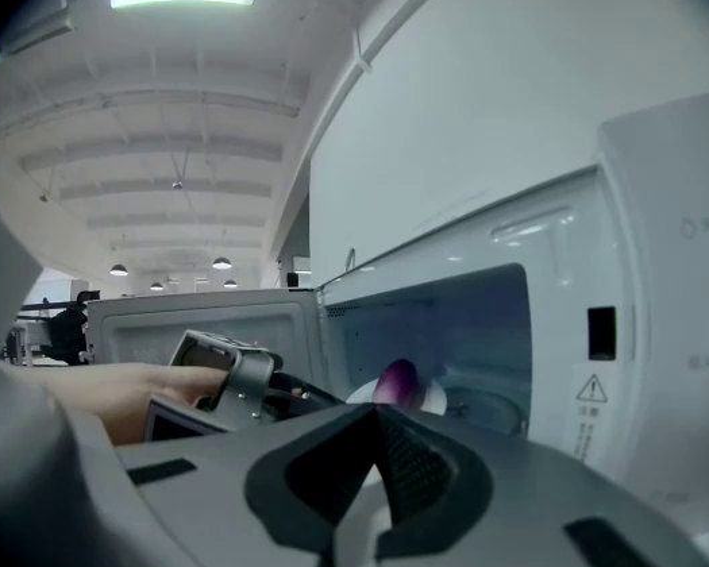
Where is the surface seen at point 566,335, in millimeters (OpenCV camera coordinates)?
(88, 20, 57)

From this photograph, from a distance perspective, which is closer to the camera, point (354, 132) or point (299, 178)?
point (354, 132)

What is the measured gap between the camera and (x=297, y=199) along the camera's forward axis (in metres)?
2.405

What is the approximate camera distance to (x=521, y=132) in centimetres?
29.9

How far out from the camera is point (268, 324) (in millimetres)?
276

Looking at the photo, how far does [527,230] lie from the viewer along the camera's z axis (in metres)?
0.072

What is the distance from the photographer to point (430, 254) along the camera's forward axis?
4.94 inches

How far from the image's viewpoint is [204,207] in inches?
170.84

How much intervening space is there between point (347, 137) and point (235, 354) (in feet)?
4.276

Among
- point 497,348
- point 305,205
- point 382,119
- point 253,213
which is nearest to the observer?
point 497,348

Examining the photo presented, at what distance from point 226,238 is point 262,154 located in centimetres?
377.6

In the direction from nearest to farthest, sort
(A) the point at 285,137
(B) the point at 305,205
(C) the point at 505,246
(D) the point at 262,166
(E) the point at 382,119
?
(C) the point at 505,246
(E) the point at 382,119
(B) the point at 305,205
(A) the point at 285,137
(D) the point at 262,166

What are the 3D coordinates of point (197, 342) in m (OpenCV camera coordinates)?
(-0.147, 0.051, 0.163)

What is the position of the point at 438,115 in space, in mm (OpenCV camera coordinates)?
(240, -524, 503)

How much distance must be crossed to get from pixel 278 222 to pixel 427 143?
284.6 cm

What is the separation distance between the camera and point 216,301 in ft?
0.819

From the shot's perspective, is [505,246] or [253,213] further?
[253,213]

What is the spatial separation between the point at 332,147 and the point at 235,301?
4.564 ft

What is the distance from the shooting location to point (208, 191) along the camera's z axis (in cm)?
382.9

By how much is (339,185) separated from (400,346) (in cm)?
103.8

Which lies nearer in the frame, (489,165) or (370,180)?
(489,165)

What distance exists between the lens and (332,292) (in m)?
0.277

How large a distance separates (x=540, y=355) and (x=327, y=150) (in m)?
1.671
